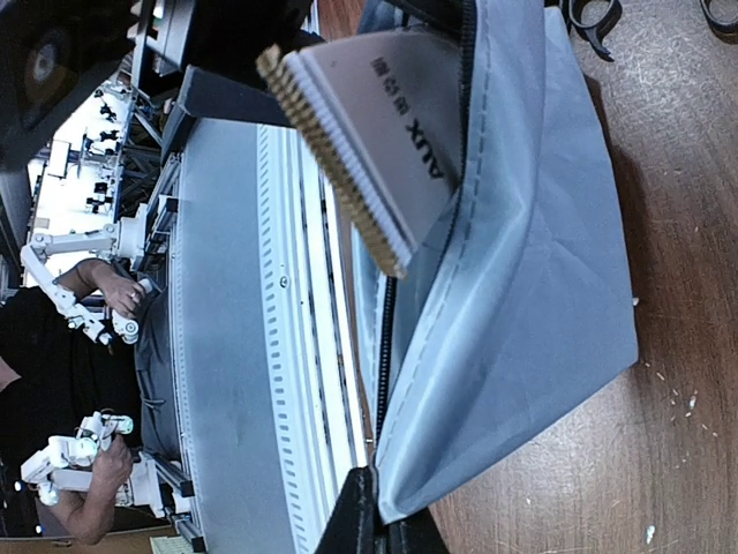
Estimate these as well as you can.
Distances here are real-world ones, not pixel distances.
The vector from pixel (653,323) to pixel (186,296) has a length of 64.2cm.
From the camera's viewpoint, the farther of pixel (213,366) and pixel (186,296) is pixel (186,296).
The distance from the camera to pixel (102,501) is 60.3cm.
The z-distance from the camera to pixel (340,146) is 6.1cm.
